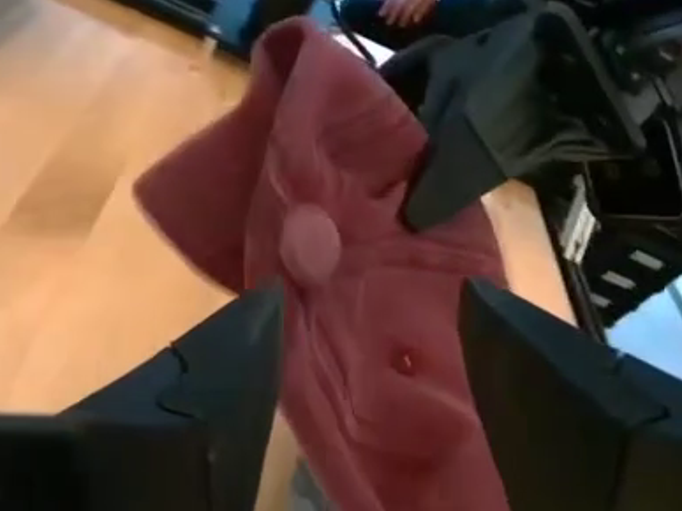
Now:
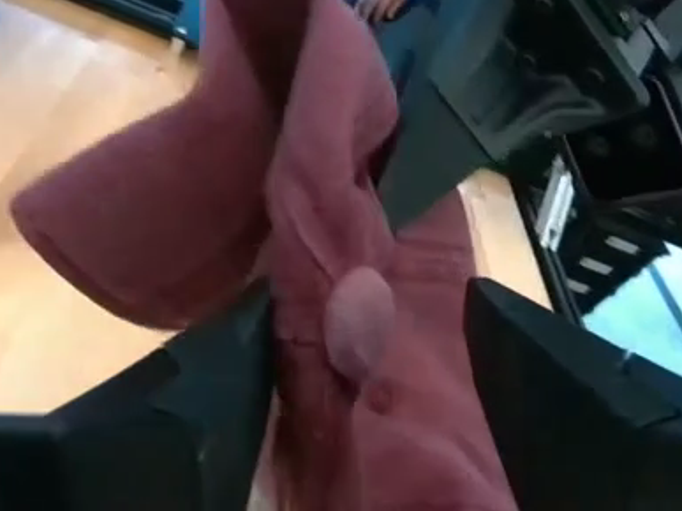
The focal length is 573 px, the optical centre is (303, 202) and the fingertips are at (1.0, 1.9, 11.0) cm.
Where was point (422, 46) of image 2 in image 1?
[464, 79]
